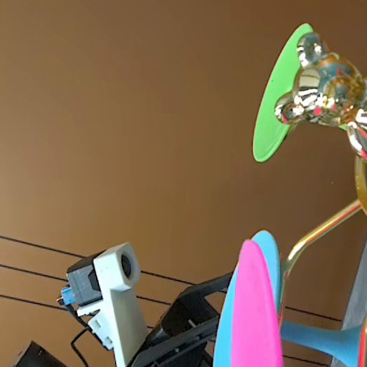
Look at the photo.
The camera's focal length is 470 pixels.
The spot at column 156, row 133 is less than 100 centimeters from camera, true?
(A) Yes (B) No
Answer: (A)
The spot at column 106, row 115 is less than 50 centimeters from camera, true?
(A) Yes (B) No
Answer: (B)
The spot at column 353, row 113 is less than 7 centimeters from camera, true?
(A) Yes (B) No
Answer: (B)
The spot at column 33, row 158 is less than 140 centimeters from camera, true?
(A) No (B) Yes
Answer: (B)
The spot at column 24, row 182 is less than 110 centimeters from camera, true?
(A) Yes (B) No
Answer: (A)
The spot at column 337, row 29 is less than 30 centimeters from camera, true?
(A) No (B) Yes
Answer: (A)
